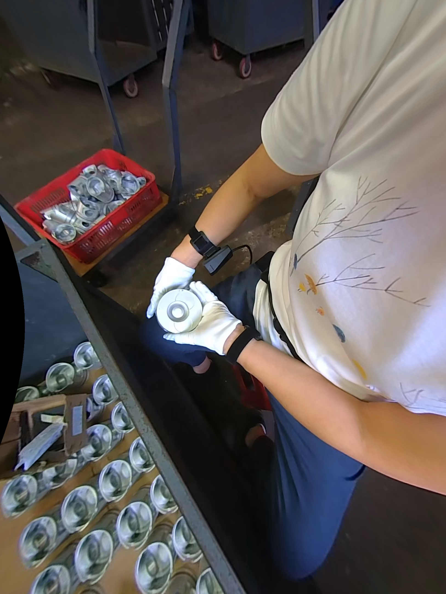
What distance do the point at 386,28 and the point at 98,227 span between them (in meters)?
1.115

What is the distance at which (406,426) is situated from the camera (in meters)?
0.193

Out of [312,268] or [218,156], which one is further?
[218,156]

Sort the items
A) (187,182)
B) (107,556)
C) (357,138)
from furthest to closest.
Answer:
(187,182), (107,556), (357,138)

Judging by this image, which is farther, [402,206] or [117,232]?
[117,232]

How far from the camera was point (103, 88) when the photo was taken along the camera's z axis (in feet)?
3.302

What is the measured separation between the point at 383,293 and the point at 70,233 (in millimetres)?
1182

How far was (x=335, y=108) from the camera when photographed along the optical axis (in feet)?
0.505

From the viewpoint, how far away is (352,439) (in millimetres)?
226

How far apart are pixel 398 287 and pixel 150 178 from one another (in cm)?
123.2

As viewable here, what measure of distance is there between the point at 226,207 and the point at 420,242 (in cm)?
30.6

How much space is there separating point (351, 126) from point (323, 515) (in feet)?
1.912

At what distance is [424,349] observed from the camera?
0.453ft

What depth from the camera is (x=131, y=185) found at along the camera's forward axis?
1.023 metres

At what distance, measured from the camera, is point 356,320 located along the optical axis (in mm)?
173

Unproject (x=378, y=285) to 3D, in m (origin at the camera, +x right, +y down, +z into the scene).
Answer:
(0.124, -0.009, 0.155)

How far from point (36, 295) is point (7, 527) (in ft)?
2.477

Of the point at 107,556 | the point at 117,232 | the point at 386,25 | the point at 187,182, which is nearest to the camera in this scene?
the point at 386,25

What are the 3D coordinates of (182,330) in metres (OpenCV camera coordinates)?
(-0.082, 0.069, 0.394)

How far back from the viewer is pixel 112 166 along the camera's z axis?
3.868ft

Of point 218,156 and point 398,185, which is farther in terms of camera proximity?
point 218,156

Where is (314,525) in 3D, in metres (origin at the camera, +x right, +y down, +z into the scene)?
(0.168, 0.417, 0.352)

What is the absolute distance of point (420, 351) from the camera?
0.140 meters
